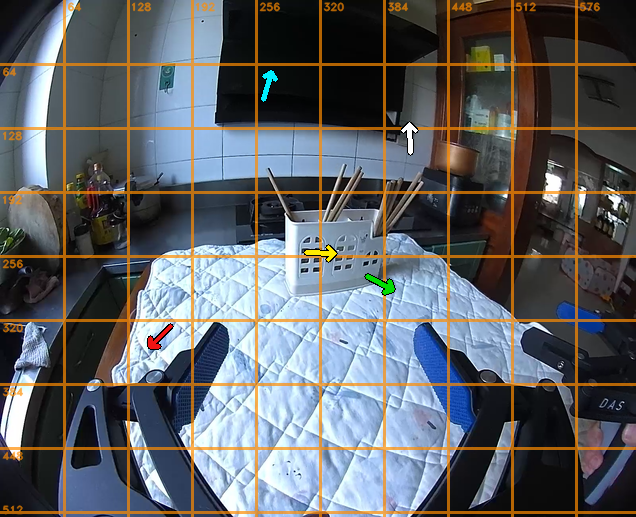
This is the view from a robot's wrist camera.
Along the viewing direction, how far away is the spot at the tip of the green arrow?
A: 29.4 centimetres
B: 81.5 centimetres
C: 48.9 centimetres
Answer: C
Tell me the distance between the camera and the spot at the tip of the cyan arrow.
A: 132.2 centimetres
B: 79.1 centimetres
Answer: B
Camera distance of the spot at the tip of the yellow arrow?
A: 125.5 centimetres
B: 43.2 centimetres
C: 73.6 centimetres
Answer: B
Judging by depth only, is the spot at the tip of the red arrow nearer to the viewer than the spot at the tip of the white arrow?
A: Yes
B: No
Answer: A
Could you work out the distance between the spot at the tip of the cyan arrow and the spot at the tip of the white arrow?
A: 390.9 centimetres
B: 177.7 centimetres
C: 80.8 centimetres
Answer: C
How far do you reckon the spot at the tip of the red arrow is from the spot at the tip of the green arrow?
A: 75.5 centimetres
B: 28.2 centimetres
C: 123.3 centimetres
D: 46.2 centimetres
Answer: D
